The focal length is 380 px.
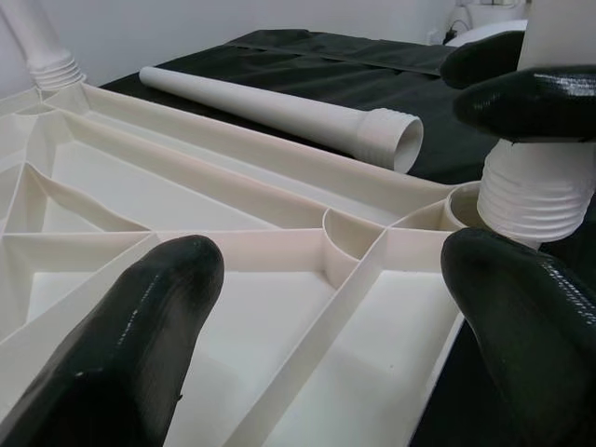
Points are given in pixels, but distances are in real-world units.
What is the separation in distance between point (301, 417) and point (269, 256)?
0.083 metres

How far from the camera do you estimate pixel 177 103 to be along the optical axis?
424mm

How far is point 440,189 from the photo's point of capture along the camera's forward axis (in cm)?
21.1

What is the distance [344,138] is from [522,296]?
22.7 cm

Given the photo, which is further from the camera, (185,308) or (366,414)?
(366,414)

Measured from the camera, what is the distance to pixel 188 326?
78 mm

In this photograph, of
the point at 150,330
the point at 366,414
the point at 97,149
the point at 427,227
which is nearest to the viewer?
the point at 150,330

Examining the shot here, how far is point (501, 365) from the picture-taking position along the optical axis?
0.076 metres

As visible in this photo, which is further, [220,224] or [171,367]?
[220,224]

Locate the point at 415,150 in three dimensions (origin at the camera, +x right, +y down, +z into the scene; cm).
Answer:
(8.8, -5.6, 28.3)

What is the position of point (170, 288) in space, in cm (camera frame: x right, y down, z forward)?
(-2.4, 1.2, 7.1)

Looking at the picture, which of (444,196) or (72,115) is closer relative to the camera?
(444,196)

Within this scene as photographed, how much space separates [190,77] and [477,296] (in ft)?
1.330

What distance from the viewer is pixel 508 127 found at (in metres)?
0.131

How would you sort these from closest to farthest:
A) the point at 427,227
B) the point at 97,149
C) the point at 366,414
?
1. the point at 366,414
2. the point at 427,227
3. the point at 97,149

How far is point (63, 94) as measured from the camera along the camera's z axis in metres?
0.394

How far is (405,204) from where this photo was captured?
0.227 metres

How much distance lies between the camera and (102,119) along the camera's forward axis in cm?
39.0

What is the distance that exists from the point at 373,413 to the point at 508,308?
8.9cm

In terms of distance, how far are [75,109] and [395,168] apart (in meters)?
0.344

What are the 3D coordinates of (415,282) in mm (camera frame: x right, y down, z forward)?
(58, 29, 187)

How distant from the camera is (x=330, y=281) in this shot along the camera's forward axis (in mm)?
194

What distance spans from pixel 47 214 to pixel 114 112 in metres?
0.167
